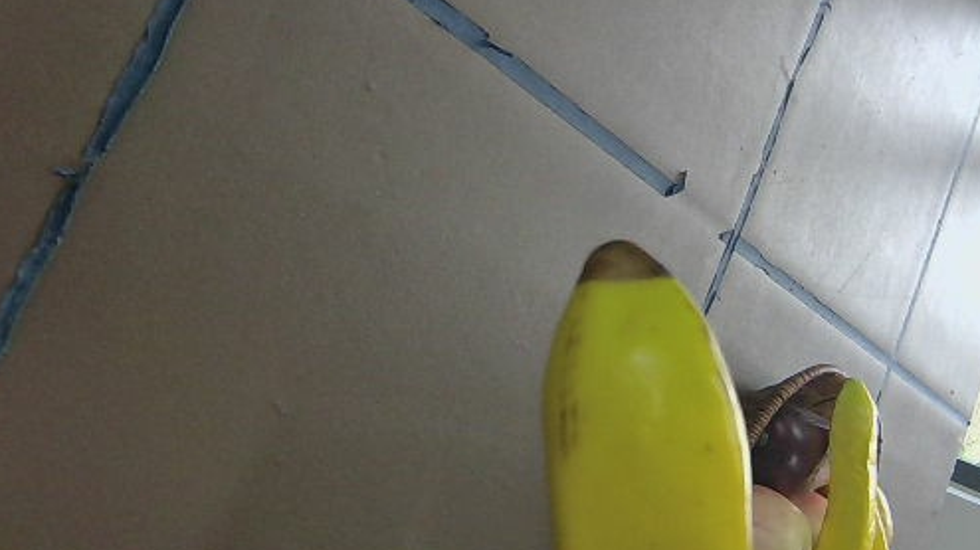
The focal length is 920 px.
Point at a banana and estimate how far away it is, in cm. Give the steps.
Location: (642, 412)
Opposite edges: (548, 450), (745, 436)
Span in the image = √((745 - 548)² + (450 - 436)²) = 197 px
Real span ≈ 3.0 cm
Distance from the camera = focal length × real span / span in the image = 920 × 3.0 / 197 = 14.0 cm
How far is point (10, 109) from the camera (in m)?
0.253
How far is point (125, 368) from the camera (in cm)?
29.4
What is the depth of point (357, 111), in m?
0.344
